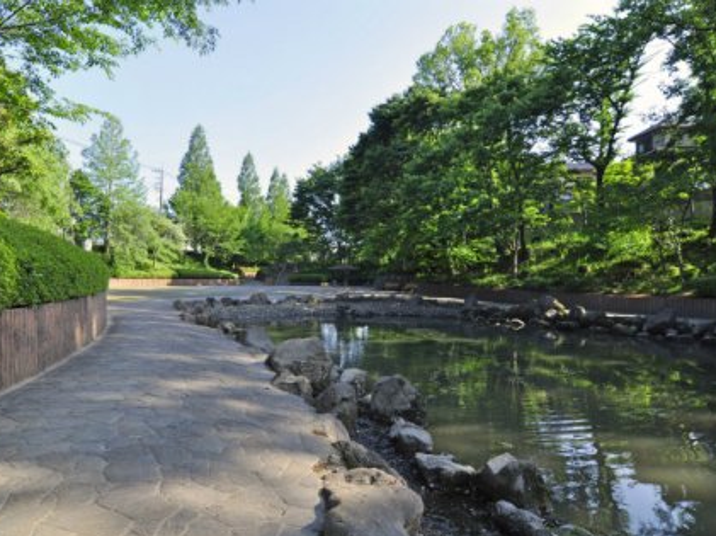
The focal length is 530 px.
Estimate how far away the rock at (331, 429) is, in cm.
513.3
